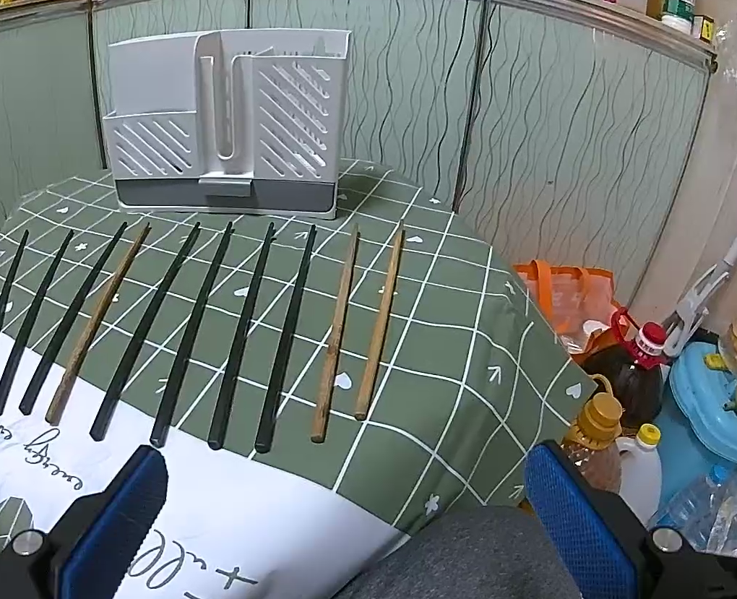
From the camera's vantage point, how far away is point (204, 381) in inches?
10.18

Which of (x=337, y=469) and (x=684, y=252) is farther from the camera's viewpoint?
(x=684, y=252)

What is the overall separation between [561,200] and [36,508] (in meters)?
0.893

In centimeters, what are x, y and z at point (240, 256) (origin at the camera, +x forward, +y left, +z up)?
(37.2, 11.0, 3.8)

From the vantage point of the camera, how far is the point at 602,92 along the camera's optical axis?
660 mm

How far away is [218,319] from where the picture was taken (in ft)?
0.996

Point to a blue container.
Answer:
(725, 423)

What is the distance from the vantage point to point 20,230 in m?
0.382

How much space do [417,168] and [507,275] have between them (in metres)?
0.523

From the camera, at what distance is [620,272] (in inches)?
33.21

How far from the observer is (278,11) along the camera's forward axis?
28.56 inches

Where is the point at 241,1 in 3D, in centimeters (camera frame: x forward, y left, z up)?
(72.1, 24.3, 60.5)

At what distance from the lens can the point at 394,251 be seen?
388 millimetres

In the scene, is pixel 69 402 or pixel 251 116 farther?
pixel 251 116

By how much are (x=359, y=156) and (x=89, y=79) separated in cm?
73.4

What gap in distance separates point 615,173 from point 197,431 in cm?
83.0

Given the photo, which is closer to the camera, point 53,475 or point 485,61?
point 53,475

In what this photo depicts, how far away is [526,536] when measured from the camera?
20.6cm

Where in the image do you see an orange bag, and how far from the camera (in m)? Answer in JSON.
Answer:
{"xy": [566, 293], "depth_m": 0.756}
